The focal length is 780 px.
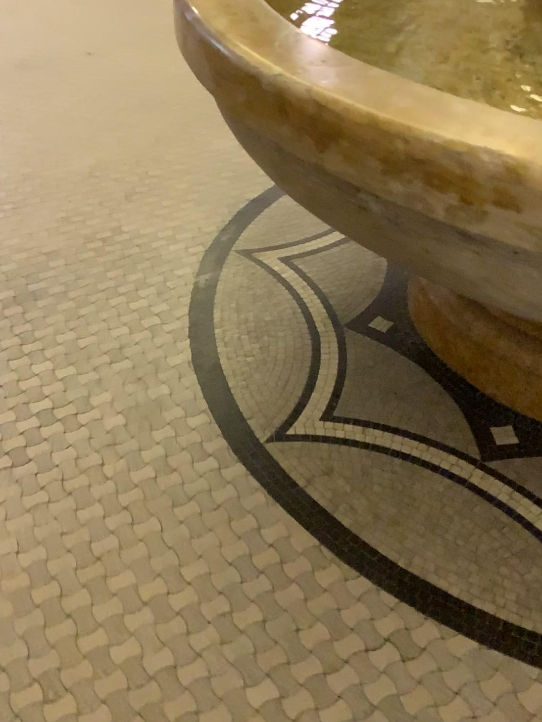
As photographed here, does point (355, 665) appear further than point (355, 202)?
Yes

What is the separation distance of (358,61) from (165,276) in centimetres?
81

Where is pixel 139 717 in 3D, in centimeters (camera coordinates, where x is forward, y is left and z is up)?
(117, 19, -52)

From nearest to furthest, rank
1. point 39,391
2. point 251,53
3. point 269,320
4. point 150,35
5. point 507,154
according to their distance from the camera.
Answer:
point 507,154 → point 251,53 → point 39,391 → point 269,320 → point 150,35

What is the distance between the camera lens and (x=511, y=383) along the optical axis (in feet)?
5.48

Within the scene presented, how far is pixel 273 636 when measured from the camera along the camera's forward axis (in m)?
1.28

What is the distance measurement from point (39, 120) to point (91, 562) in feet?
6.21

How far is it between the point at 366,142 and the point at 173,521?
0.81 m

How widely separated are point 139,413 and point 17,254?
721 millimetres

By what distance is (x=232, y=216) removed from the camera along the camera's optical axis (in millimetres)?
2260

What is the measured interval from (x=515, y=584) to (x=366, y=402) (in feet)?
1.58

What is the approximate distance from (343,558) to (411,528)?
142 millimetres

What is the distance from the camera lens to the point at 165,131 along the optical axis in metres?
2.69

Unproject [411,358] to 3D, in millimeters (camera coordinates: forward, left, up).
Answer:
(1812, -320, 8)

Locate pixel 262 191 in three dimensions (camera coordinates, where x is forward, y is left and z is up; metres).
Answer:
(2.39, 0.03, 0.52)

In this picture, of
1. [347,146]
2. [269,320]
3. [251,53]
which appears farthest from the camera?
[269,320]

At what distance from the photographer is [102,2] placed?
3.81 meters

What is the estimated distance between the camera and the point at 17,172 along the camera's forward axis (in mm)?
2435

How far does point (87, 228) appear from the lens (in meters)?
2.19

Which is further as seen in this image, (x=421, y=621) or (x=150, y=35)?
(x=150, y=35)

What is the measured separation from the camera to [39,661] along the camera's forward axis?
4.05 feet

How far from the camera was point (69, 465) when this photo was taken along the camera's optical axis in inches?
60.2

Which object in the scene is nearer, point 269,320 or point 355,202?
point 355,202
